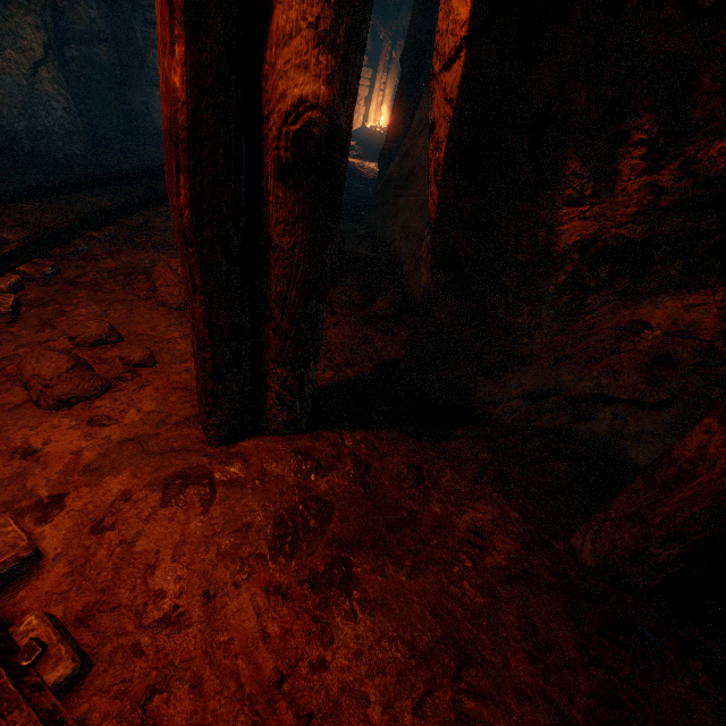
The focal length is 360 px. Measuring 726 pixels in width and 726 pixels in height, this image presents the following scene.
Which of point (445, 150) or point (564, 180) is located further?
point (445, 150)

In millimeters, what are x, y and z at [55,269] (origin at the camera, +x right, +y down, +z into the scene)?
(-2204, -670, 2598)

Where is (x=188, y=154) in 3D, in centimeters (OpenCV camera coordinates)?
(-47, -56, 98)

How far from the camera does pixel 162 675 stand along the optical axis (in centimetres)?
112

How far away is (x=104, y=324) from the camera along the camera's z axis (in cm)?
218

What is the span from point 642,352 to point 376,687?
2.04 m

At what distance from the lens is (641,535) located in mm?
1409

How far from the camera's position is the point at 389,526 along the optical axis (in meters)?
1.68

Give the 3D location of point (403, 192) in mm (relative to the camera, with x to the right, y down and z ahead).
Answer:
(446, -1890, 4020)

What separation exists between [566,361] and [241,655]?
2.13m

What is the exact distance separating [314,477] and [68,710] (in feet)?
3.32

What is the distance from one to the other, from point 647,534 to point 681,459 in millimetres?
323

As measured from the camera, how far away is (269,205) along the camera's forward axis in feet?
3.75

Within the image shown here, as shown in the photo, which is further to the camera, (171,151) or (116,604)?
(116,604)

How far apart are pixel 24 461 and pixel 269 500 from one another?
3.45 ft

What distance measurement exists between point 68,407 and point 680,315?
313 cm

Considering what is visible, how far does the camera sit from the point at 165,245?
11.0ft

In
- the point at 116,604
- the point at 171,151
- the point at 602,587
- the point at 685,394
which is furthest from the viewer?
the point at 685,394

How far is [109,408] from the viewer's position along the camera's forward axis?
6.09 ft

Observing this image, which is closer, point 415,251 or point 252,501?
point 252,501

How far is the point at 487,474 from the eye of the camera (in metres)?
2.05

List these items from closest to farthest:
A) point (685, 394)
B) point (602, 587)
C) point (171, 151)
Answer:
point (171, 151), point (602, 587), point (685, 394)

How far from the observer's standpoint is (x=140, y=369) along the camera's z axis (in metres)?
2.12
